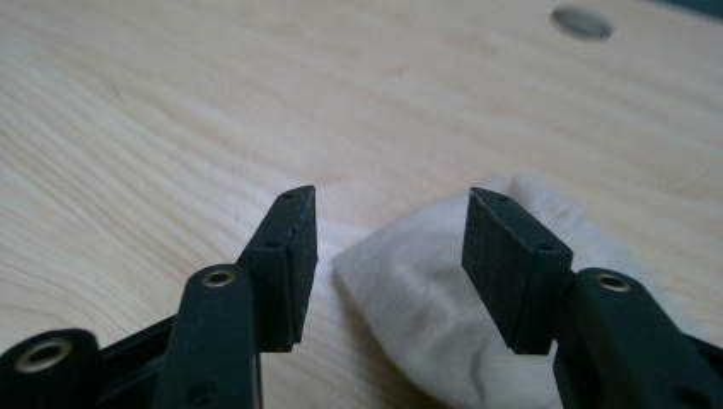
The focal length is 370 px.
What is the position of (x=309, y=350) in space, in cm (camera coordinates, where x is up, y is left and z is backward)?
(-5.4, 1.9, -13.6)

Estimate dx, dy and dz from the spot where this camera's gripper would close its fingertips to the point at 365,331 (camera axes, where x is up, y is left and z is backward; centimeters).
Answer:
(-4.2, 0.7, -2.9)

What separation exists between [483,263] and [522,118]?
16.2 centimetres

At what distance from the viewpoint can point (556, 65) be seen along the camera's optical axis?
0.26 metres

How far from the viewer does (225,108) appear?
205 millimetres

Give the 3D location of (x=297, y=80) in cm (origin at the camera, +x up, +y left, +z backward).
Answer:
(7.5, 3.8, -22.4)

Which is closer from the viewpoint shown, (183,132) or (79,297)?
(79,297)

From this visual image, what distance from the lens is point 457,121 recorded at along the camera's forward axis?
21.5 centimetres

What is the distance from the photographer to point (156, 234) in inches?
6.20

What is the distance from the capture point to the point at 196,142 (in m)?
0.19

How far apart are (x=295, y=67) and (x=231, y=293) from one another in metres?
0.20

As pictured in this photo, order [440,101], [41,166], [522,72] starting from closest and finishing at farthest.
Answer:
[41,166] → [440,101] → [522,72]

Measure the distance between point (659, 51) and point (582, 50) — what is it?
0.07 m

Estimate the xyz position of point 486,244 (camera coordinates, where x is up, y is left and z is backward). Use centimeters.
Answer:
(-1.0, -3.0, -8.9)

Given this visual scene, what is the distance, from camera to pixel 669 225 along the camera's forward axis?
18.6 centimetres

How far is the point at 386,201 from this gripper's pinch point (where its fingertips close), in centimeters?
6.5

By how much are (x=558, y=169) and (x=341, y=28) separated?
172mm

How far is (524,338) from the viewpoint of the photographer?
0.248 ft

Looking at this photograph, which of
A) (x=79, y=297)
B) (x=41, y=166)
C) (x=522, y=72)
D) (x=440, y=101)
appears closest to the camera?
(x=79, y=297)

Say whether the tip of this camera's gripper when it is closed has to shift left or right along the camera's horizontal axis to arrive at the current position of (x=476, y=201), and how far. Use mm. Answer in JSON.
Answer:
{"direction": "right", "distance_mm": 21}

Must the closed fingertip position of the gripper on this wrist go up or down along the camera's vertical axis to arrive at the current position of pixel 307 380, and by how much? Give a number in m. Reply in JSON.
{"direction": "down", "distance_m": 0.056}

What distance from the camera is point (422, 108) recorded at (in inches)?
8.63

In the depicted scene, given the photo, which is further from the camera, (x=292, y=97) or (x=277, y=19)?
(x=277, y=19)

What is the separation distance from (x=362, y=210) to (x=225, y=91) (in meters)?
0.11

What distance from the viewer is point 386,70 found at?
237mm

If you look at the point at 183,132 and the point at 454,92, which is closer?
the point at 183,132

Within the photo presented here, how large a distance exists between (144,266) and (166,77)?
12.3cm
